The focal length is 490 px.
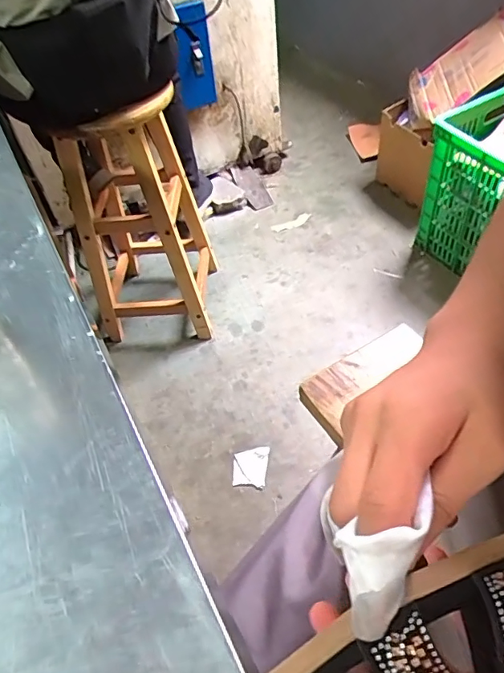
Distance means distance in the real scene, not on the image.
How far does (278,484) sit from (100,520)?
836 millimetres

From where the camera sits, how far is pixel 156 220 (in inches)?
42.36

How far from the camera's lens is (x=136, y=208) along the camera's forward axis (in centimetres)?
169.8

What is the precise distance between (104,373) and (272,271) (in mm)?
1191

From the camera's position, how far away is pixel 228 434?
115.0 centimetres

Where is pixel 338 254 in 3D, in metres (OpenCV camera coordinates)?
(0.266, -0.254, 1.524)

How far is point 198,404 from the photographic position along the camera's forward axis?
3.959ft

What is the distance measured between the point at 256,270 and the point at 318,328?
29.1 centimetres

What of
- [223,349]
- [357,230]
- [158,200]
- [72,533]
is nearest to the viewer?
[72,533]

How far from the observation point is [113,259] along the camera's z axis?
1561mm

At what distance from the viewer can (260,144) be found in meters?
1.736

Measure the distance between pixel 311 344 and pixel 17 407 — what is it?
40.16 inches

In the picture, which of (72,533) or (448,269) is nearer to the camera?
(72,533)

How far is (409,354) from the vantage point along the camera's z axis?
60.1cm

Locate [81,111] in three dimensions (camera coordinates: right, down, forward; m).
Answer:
(-0.297, -0.392, 0.859)

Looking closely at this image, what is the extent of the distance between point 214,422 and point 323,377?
0.641 m

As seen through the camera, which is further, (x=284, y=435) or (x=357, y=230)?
(x=357, y=230)

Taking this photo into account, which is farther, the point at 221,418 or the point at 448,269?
the point at 448,269

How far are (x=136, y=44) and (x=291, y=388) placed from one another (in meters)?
0.782

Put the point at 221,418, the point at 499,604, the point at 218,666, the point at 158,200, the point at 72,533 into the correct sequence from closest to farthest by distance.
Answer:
1. the point at 499,604
2. the point at 218,666
3. the point at 72,533
4. the point at 158,200
5. the point at 221,418

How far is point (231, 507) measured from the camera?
1.038 m

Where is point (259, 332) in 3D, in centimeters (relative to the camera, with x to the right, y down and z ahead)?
(2.1, -1.0, 133.5)

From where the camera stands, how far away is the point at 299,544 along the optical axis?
0.387m
